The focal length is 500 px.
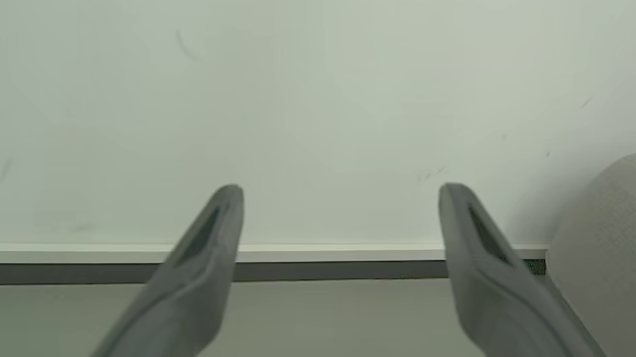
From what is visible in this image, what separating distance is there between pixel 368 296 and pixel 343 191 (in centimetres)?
18.8

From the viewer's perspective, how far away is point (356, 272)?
2.604ft

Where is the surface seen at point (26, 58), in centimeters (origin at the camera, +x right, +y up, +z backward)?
(-31.4, 12.9, -53.8)

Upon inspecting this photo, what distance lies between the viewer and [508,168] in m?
0.750

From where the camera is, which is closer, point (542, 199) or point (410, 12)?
point (410, 12)

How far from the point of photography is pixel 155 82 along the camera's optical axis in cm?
57.8

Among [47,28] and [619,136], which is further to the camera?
[619,136]

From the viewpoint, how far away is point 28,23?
20.46 inches

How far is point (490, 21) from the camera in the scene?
2.035 feet

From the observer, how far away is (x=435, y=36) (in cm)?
61.6

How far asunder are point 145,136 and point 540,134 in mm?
558

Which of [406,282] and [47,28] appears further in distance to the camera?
[406,282]

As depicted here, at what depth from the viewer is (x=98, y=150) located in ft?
1.987

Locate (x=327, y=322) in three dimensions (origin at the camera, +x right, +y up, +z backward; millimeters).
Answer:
(16, -212, -718)

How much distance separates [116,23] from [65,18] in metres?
0.051

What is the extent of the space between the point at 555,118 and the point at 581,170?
127mm

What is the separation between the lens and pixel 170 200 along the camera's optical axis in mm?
660

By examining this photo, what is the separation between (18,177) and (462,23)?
579 mm

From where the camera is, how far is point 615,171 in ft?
2.116

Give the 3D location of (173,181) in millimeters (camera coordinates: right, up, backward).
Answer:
(-187, -4, -648)

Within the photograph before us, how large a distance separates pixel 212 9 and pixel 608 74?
56.1 cm
